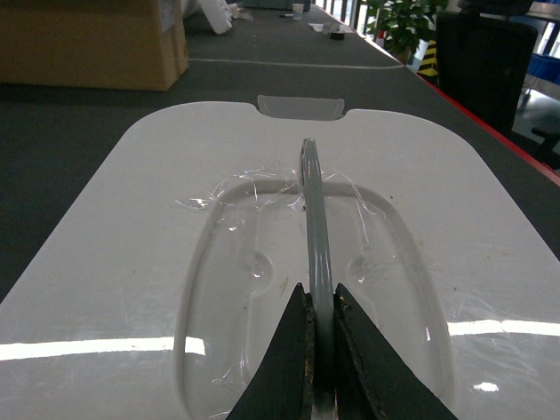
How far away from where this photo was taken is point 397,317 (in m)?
0.14

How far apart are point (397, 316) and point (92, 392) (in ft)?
0.35

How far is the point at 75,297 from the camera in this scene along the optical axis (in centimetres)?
13.6

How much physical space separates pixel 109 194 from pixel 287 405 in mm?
156

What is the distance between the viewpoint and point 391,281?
5.89 inches

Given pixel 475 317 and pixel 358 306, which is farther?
pixel 475 317

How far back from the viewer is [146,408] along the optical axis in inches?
4.26

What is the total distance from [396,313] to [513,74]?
1490 mm

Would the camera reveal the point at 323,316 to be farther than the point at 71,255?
No

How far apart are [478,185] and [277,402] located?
191 mm

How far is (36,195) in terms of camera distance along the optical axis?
1.715 ft

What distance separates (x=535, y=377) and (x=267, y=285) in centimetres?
10.1

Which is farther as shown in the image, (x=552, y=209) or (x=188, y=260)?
(x=552, y=209)

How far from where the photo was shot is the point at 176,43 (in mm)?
1006

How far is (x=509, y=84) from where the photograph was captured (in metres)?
1.31

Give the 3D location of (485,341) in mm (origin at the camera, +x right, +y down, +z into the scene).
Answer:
(75, 48, 127)

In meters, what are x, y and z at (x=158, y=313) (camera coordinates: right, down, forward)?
(-0.045, 0.039, 0.132)

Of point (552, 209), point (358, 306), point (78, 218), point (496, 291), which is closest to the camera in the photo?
point (358, 306)

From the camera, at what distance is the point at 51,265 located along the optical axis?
5.81 inches

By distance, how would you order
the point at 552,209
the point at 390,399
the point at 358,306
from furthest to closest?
the point at 552,209 → the point at 358,306 → the point at 390,399

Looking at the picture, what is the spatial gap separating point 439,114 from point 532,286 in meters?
0.87

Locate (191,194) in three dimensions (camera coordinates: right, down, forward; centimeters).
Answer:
(-4.6, -0.8, 18.6)

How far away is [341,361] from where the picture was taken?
0.250 ft
